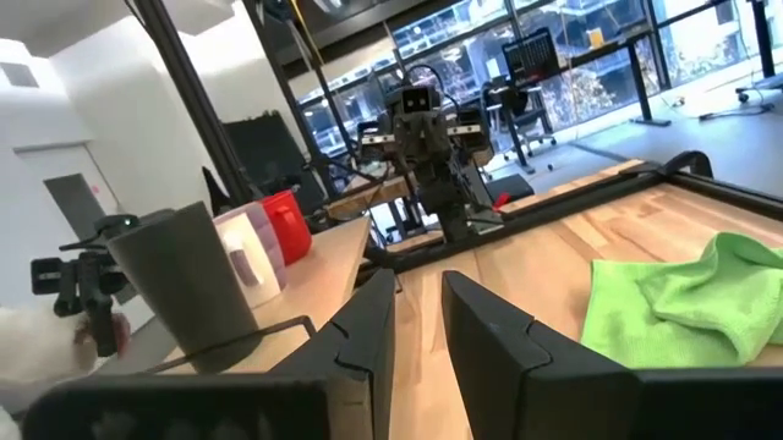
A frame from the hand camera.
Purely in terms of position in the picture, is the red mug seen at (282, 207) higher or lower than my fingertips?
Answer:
Higher
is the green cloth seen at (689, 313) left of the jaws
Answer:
No
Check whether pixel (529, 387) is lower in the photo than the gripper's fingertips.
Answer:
Yes
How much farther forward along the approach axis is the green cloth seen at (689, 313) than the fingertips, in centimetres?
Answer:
~19.9 centimetres
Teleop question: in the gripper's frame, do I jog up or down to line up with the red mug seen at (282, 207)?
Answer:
Down
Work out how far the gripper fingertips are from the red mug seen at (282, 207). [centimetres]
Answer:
~44.8 centimetres
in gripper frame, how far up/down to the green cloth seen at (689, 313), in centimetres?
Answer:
Down: 14.3 centimetres
